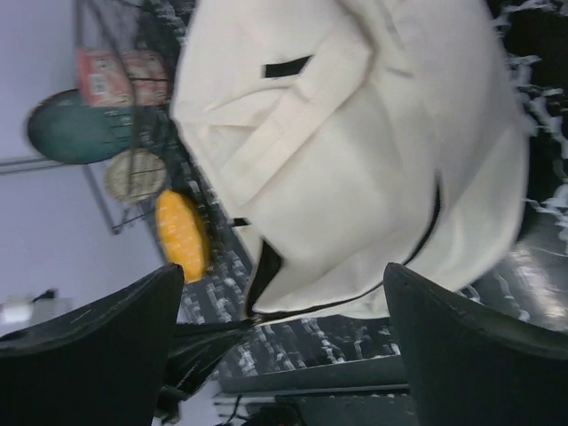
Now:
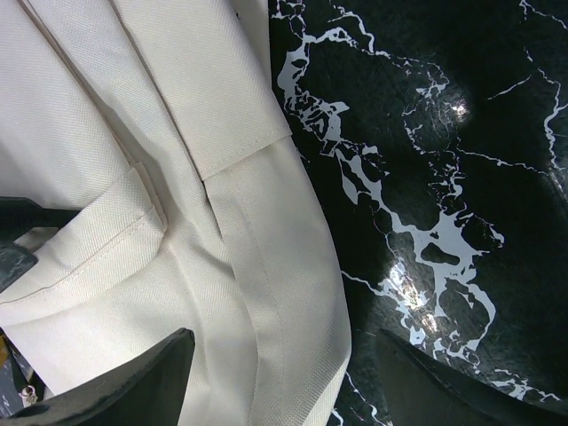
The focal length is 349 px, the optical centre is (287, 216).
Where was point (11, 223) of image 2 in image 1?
moved
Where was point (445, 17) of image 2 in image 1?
out of view
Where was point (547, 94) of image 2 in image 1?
out of view
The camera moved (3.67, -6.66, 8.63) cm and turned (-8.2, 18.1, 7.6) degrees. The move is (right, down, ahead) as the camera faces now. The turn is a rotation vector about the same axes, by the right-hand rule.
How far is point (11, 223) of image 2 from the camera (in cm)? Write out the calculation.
In image 1: it moved, so can't triangulate
Depth ≈ 16.0 cm
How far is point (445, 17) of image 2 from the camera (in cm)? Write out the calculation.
In image 1: out of view, so can't triangulate
Depth ≈ 13.8 cm
